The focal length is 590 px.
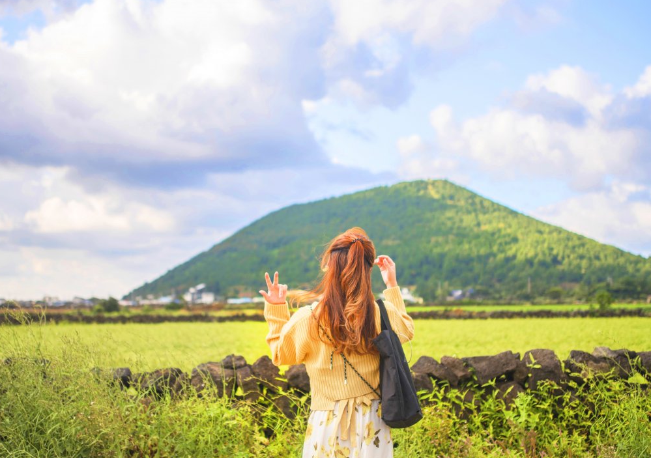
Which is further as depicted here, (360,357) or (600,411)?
(600,411)

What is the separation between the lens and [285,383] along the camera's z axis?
288 inches

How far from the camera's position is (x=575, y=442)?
22.5 feet

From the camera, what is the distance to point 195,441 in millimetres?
5341

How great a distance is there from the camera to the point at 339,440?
3714 millimetres

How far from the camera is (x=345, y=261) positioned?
368cm

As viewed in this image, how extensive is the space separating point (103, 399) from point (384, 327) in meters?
2.75

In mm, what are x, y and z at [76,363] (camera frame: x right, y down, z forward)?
(-2308, 1254, 5540)

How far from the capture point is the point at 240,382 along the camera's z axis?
724cm

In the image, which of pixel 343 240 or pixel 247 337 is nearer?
pixel 343 240

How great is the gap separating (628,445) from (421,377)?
2.72 metres

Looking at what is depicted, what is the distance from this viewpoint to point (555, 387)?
24.8ft

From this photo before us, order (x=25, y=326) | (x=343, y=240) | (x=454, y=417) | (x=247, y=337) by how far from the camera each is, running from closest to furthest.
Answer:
(x=343, y=240), (x=25, y=326), (x=454, y=417), (x=247, y=337)

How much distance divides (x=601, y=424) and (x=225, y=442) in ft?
14.9

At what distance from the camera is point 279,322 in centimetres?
389

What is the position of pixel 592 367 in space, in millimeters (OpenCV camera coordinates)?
(3487, 1811, 7732)

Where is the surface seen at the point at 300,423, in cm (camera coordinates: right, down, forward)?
(-26, 206, 628)

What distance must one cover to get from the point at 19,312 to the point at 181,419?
1852 millimetres

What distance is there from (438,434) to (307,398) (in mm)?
1559

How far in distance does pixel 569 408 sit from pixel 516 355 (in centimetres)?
90

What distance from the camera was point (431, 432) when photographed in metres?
6.52

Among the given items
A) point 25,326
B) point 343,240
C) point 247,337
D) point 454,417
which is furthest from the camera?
point 247,337

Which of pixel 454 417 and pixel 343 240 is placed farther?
pixel 454 417
